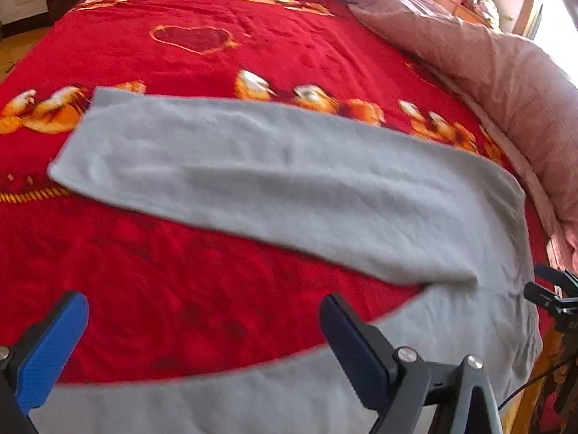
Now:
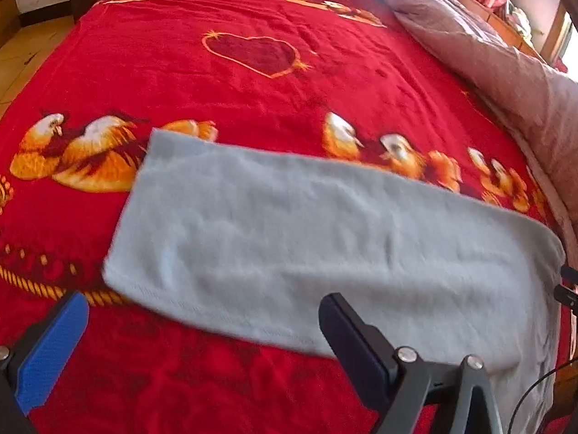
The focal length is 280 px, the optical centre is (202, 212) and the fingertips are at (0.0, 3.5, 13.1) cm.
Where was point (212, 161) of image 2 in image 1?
[138, 105]
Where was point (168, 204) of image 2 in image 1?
[101, 132]
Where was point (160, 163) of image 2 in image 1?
[99, 109]
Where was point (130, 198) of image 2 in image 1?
[75, 131]
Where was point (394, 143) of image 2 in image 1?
[306, 90]
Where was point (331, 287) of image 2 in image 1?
[223, 176]
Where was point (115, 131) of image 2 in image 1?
[72, 94]
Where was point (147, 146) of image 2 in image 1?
[92, 99]
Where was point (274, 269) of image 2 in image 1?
[177, 167]
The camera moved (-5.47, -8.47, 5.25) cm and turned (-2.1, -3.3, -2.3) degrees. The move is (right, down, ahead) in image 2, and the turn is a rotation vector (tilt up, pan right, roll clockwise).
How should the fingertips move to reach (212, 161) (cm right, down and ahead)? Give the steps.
In image 1: (138, 105)
Lens distortion: too large to triangulate
Depth by eye ≈ 21.9 cm
Right of the camera = (x - centre x) × depth / focal length = (212 - 202) × 21.9 / 280 = 0.8 cm
Down from the camera = (y - centre y) × depth / focal length = (161 - 212) × 21.9 / 280 = -4.0 cm
From the fingertips = (right, down, depth) - fingertips = (0.8, -4.0, 21.9) - (0.0, 3.5, 13.1) = (0.8, -7.5, 8.8) cm
Between the fingers? no
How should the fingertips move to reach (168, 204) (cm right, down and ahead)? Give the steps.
In image 1: (101, 132)
Lens distortion: too large to triangulate
Depth by eye ≈ 19.9 cm
Right of the camera = (x - centre x) × depth / focal length = (168 - 202) × 19.9 / 280 = -2.4 cm
Down from the camera = (y - centre y) × depth / focal length = (204 - 212) × 19.9 / 280 = -0.6 cm
From the fingertips = (right, down, depth) - fingertips = (-2.4, -0.6, 19.9) - (0.0, 3.5, 13.1) = (-2.4, -4.1, 6.8) cm
Between the fingers? no
